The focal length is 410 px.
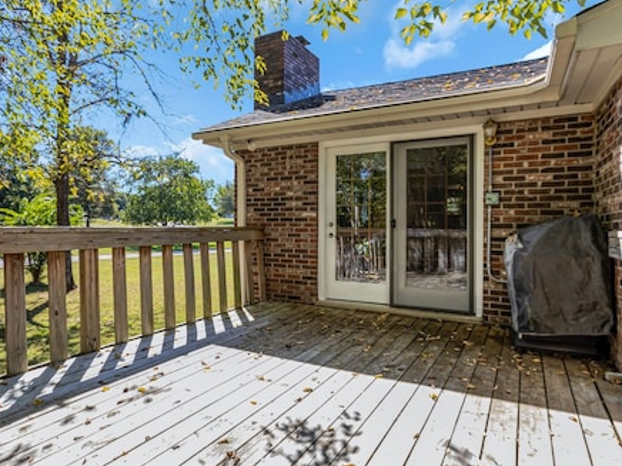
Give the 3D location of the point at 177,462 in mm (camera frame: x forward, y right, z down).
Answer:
(1737, -594, 1017)

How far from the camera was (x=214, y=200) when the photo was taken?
41689mm

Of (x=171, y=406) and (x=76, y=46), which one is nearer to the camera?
(x=171, y=406)

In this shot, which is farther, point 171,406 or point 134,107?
point 134,107

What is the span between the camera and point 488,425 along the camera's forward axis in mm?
2240

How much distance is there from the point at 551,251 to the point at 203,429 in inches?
114

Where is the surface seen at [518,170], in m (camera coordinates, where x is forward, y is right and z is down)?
(4.32, 2.03, -0.62)

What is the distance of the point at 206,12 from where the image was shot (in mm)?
3596

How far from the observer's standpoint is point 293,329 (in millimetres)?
4088

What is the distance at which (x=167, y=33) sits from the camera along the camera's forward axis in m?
3.92

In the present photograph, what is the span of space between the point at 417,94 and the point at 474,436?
3562mm

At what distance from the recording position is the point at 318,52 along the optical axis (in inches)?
318

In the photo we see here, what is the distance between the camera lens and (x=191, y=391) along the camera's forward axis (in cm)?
252

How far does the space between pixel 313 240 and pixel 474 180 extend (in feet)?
6.40

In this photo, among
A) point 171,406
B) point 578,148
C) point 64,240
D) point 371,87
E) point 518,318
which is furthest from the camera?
point 371,87

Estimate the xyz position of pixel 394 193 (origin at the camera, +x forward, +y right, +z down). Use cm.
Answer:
(484, 93, -46)

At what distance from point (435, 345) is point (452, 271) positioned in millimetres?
1237

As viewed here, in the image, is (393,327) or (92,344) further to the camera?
(393,327)

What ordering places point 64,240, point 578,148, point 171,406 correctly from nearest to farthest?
1. point 171,406
2. point 64,240
3. point 578,148

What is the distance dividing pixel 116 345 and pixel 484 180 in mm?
3910

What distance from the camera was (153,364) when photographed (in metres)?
2.96

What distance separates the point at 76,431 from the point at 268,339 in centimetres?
195

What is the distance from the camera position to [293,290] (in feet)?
17.7
